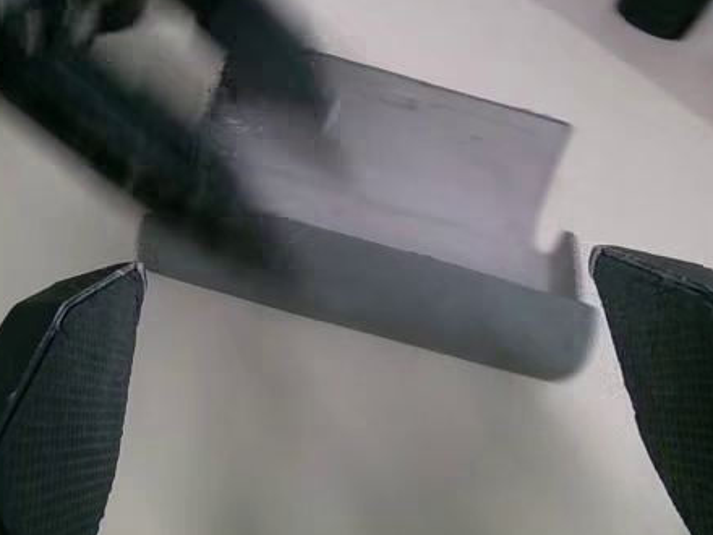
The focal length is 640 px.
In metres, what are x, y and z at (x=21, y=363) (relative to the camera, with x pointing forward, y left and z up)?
(0.064, 0.035, -0.010)

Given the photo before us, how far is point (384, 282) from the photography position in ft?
0.695

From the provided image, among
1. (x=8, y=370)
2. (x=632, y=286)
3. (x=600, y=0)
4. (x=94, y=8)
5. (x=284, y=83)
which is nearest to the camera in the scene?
(x=8, y=370)

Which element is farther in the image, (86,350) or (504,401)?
(504,401)

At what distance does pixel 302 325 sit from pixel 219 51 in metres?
0.093

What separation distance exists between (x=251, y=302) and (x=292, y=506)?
0.227 ft

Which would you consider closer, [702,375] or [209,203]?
[702,375]

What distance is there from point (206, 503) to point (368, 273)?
0.280ft

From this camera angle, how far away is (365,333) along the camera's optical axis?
0.729ft

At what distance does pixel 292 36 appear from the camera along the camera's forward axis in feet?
0.671

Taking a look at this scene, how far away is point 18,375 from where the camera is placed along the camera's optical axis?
63 millimetres

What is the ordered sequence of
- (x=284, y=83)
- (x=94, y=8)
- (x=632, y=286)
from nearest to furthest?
(x=632, y=286), (x=94, y=8), (x=284, y=83)

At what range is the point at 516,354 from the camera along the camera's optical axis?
0.737 feet

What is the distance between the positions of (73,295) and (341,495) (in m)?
0.125

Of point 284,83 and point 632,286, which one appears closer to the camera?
point 632,286

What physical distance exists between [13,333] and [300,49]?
14.8 centimetres

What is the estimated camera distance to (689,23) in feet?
1.569

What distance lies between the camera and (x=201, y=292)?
21.1cm

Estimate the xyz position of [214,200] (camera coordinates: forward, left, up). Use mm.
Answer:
(154, 35, 16)

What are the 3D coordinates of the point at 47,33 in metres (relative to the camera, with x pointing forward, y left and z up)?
(0.132, 0.067, 0.051)

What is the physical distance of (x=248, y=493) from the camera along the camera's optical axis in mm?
174

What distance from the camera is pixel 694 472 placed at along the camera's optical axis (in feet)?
0.262
